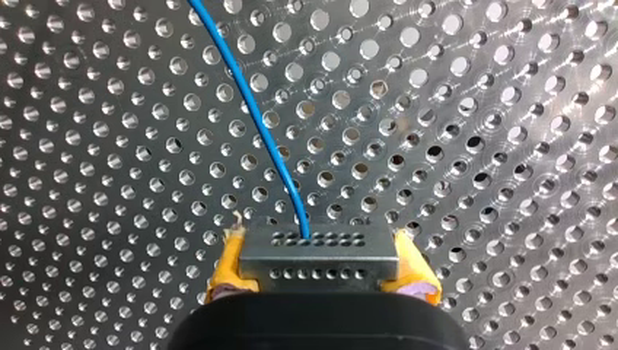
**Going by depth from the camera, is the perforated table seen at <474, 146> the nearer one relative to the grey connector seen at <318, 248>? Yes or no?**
no

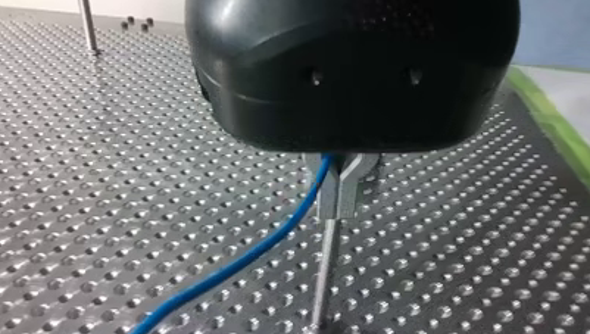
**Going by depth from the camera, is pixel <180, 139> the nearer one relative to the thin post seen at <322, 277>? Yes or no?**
no

